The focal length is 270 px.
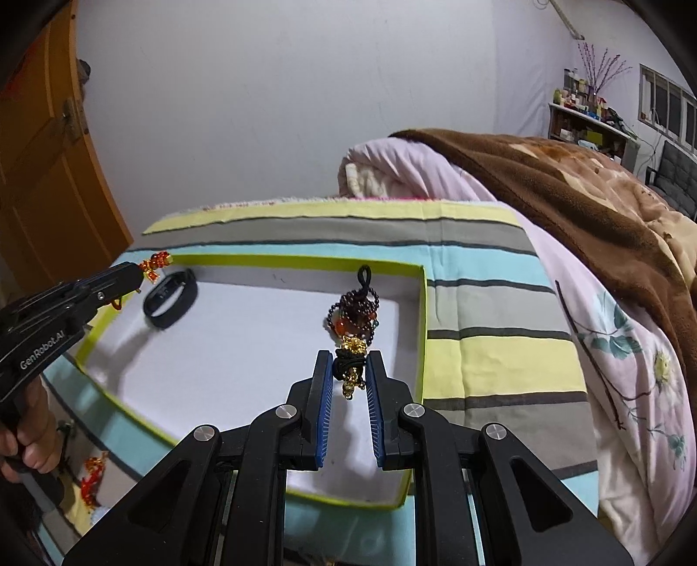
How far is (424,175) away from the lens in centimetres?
42.8

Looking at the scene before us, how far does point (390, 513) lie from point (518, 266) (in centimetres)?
21.9

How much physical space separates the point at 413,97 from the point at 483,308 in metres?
1.317

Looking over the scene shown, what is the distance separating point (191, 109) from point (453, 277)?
1.206 m

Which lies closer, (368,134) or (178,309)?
(178,309)

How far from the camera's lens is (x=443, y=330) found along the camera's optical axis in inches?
6.88

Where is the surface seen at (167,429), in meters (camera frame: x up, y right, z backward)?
(-0.092, -0.120, -0.133)

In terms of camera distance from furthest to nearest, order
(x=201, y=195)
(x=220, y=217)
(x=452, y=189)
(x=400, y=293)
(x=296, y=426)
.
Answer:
(x=201, y=195), (x=452, y=189), (x=220, y=217), (x=400, y=293), (x=296, y=426)

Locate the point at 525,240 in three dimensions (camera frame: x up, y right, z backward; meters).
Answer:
(0.055, 0.191, -0.236)

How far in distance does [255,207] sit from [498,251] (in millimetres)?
308

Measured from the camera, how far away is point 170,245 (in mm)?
314

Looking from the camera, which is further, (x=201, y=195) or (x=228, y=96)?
(x=201, y=195)

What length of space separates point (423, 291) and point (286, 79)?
3.807ft

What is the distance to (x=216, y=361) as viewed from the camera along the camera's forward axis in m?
0.174

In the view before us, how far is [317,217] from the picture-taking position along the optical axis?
12.02 inches

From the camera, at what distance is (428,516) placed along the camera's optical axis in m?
0.039

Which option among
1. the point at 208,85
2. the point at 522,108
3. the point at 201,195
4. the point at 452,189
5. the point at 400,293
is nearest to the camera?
the point at 400,293

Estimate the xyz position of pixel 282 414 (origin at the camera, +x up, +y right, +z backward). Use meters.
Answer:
(-0.036, -0.019, -0.072)

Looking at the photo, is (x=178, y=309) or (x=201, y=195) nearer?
(x=178, y=309)

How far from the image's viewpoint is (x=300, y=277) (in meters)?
0.209

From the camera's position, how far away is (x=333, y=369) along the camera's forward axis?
0.376ft

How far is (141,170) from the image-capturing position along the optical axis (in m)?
0.868

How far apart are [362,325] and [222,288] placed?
0.139 metres
